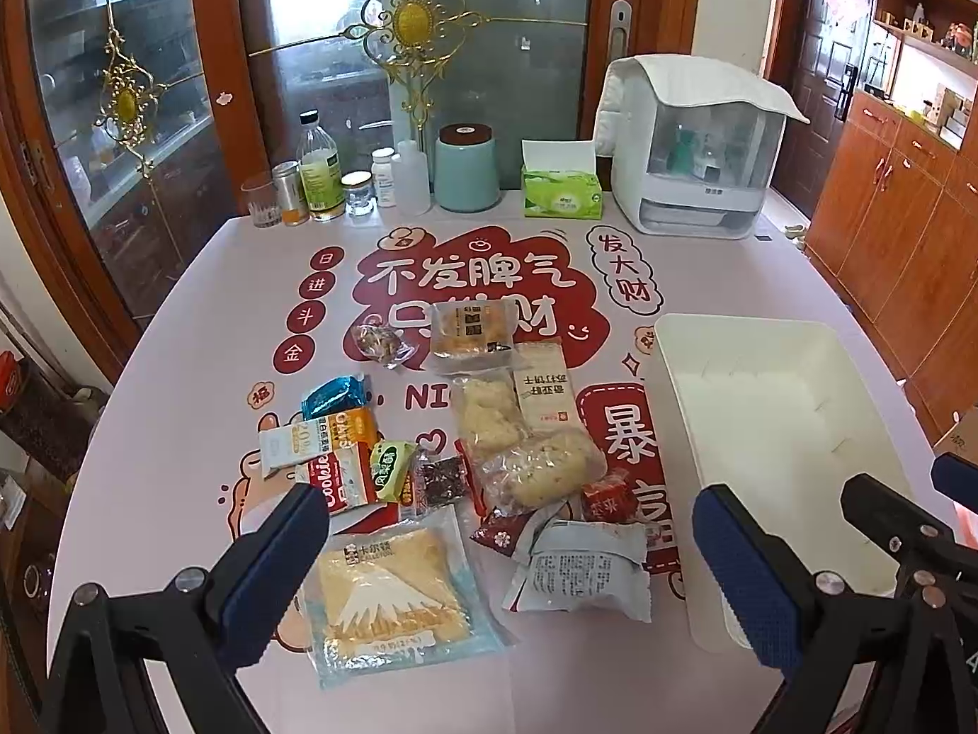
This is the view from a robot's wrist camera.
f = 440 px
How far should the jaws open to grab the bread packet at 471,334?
Just about 9 cm.
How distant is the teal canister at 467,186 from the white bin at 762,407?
Roughly 54 cm.
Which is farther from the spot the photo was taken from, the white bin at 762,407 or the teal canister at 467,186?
The teal canister is the farther one.
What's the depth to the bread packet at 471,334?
44 cm or so.
